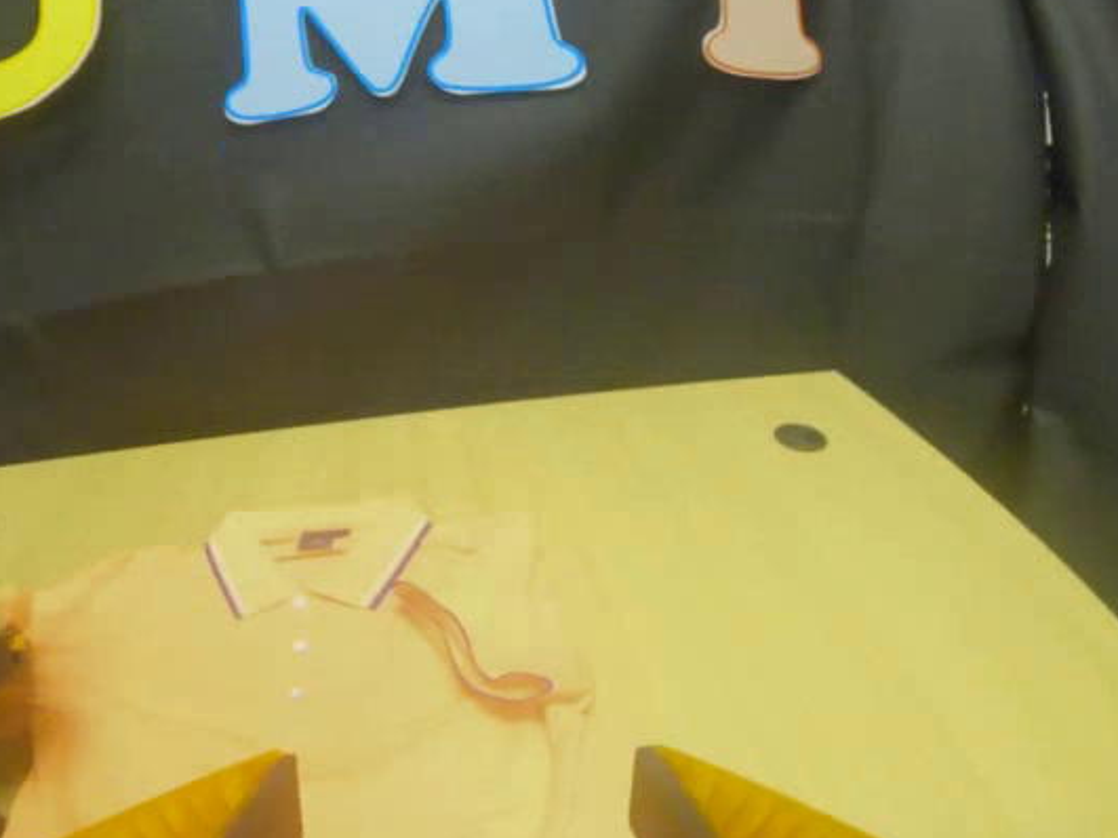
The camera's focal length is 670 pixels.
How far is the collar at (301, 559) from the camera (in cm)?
50.8
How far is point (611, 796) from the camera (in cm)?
31.3
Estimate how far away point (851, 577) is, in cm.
43.0
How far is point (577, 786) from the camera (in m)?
0.319
